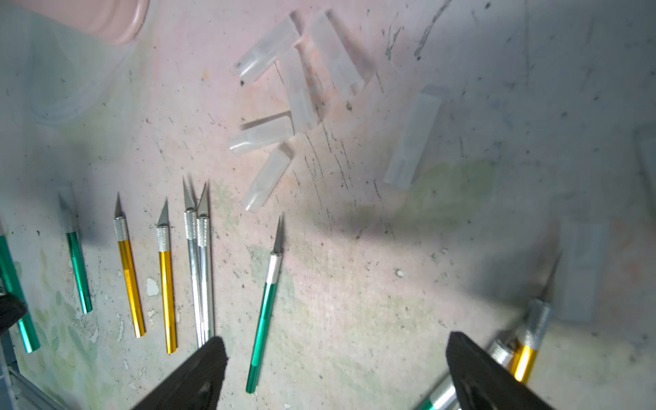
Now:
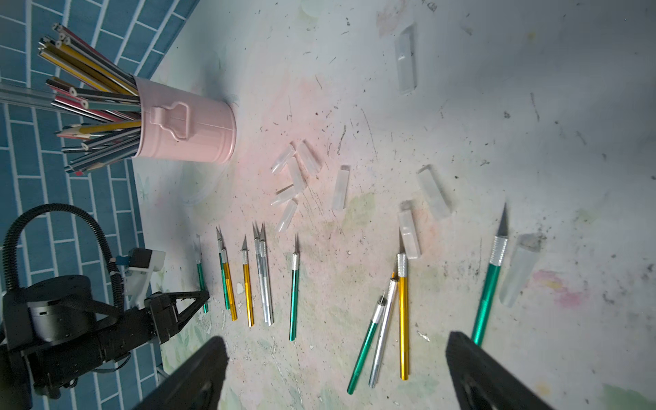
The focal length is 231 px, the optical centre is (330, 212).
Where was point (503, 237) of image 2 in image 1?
out of view
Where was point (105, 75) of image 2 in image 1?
out of view
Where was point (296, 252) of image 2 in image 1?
[277, 251]
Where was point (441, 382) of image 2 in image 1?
out of view
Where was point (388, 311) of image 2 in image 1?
hidden
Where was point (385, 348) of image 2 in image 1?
out of view
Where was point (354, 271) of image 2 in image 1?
[404, 308]
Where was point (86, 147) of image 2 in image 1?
out of view
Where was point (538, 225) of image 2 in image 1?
out of view
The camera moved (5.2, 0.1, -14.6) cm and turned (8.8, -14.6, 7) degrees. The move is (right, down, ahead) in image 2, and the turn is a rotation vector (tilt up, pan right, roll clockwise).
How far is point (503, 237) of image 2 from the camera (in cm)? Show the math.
Match in image 1: out of view, so can't triangulate
Depth by eye ≈ 16.9 cm
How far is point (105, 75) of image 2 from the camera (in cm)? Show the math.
Match in image 1: out of view, so can't triangulate
Depth by eye ≈ 24.6 cm
